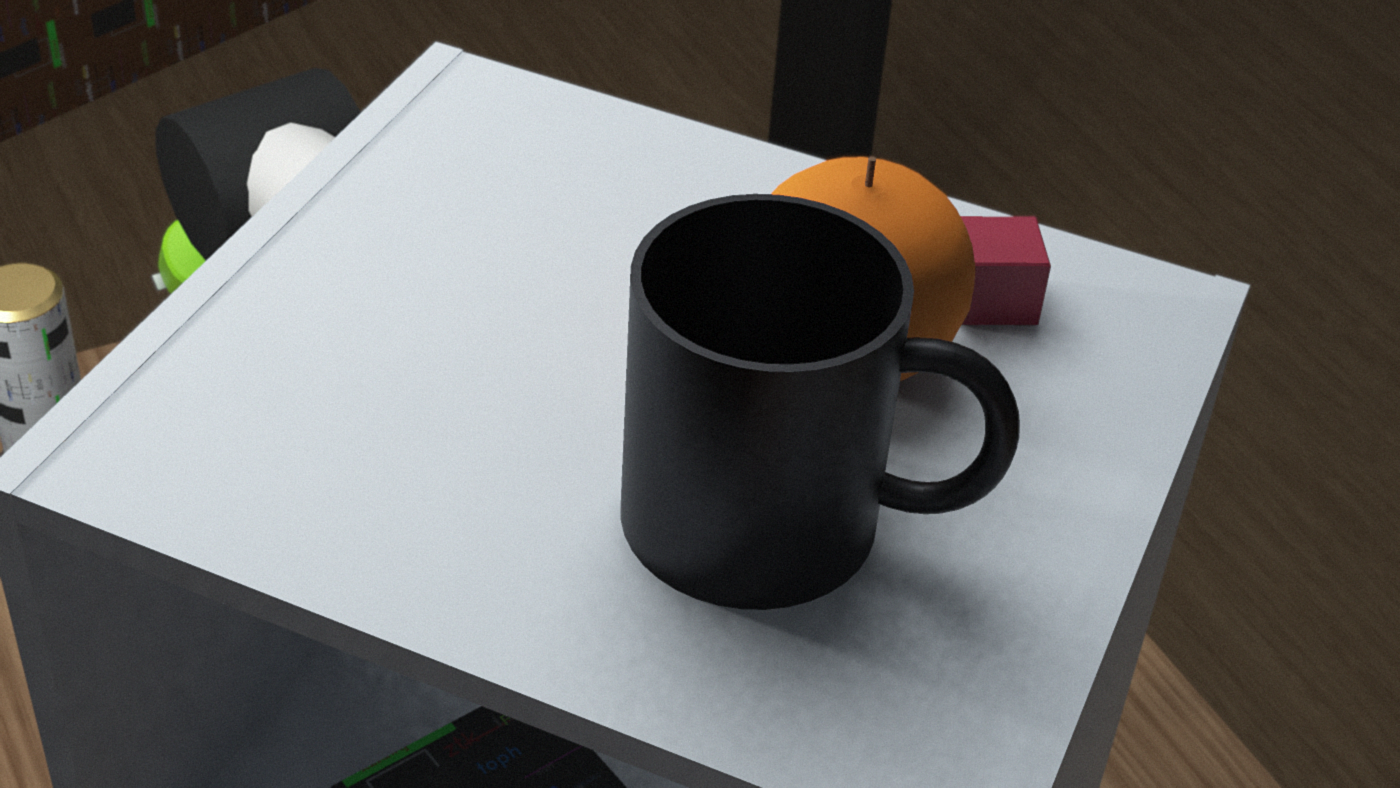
The picture puts the mug seen at (778, 439) at a depth of 0.567 m.
From the viewpoint of this photo, the spot at (1390, 316) is 3.209 m away.
Relative to the camera, the can seen at (32, 348) sits at a depth of 1.197 m.
Going straight from the can seen at (32, 348) to the mug seen at (778, 439) covers 0.753 m.
Behind the spot at (550, 685), at a greater camera distance, sits the spot at (511, 328), by 0.116 m.
In camera coordinates, the block seen at (1007, 270) has a depth of 0.702 m.
The segment joining the spot at (550, 685) and the block seen at (1007, 270) has a length of 0.225 m.
